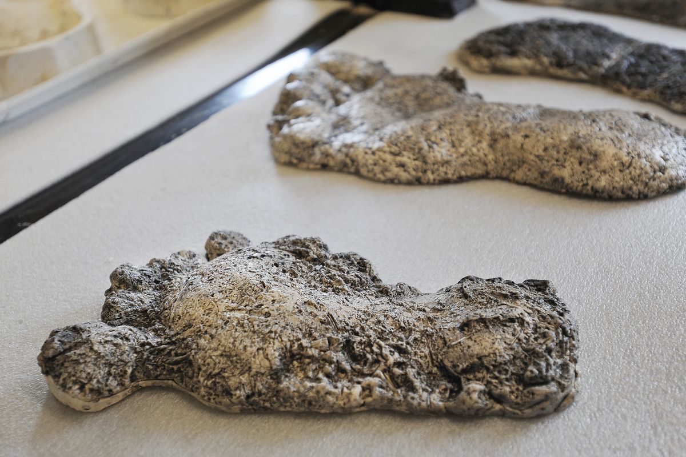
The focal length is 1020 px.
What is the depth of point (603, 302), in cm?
53.7
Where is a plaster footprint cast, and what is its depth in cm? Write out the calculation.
Pixel: (314, 339)
Edge pixels: (55, 331), (573, 347)
Span in the image = √((573 − 55)² + (347 − 331)²) = 518 px
Real span ≈ 25.0 cm
Distance from the camera = focal length × real span / span in the image = 1020 × 25.0 / 518 = 49.2 cm
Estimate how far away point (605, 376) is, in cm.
49.4
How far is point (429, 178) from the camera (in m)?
0.647
